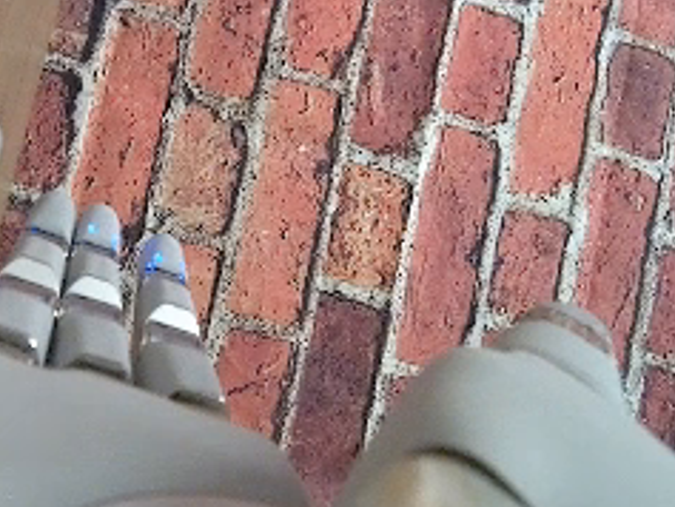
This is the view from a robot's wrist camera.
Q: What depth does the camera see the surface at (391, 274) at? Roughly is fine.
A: 21 in.
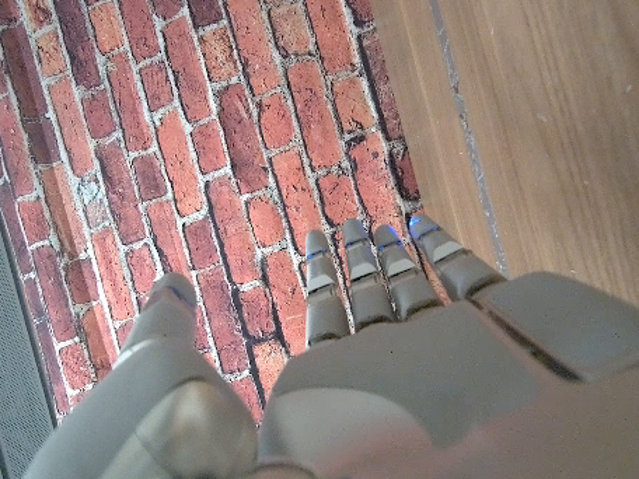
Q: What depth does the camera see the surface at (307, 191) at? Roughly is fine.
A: 22 in.
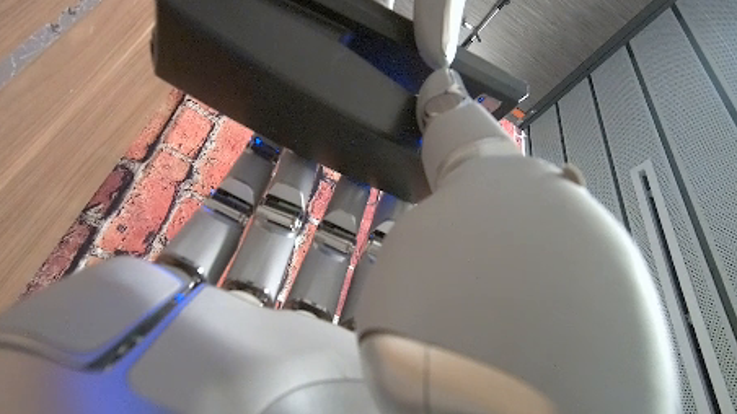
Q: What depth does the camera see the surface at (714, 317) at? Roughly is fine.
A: 44 in.
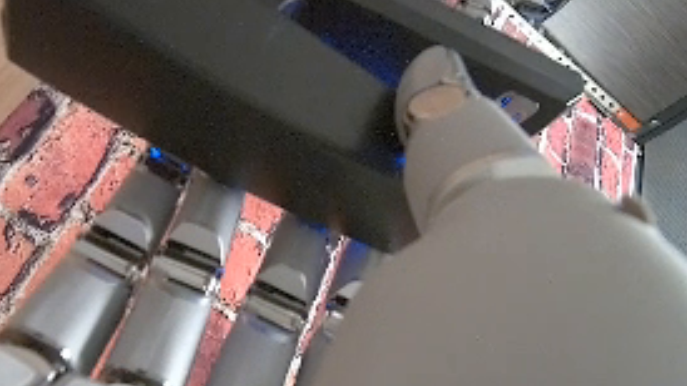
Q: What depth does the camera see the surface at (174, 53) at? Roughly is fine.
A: 5 in.
